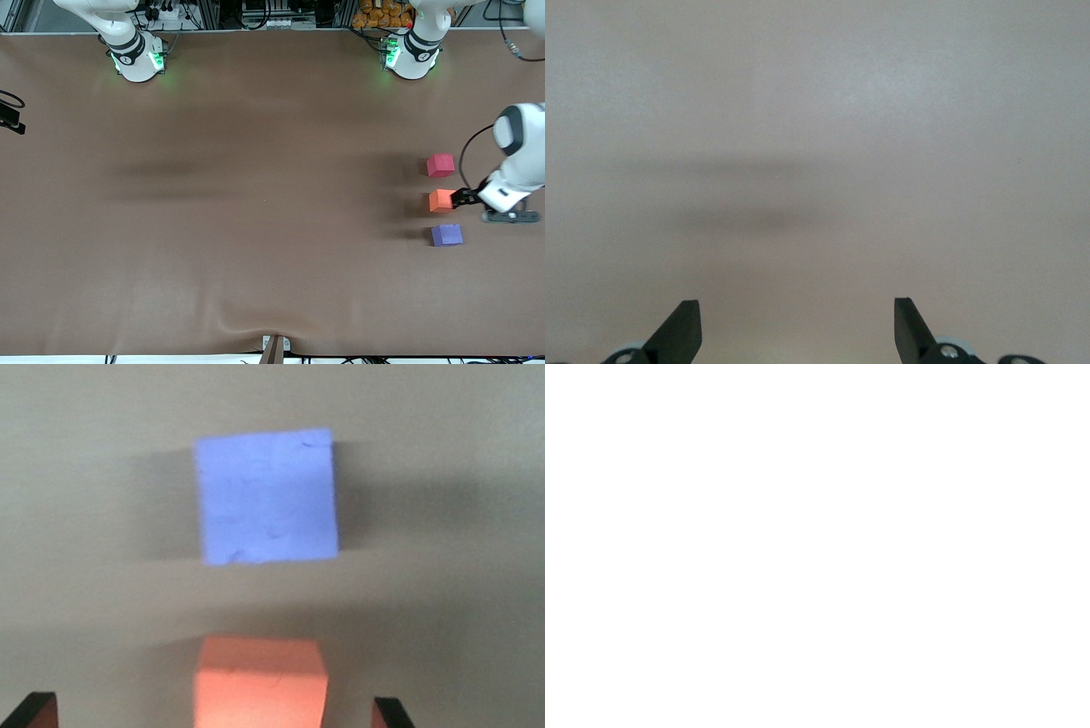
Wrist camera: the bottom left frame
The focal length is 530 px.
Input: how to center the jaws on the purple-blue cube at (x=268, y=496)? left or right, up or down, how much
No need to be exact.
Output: 19 millimetres right, then 68 millimetres up
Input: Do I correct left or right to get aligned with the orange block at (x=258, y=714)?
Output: right
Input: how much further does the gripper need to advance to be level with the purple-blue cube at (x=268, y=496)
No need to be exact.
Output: 83 millimetres
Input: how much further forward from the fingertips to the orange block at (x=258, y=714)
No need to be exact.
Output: 86 millimetres
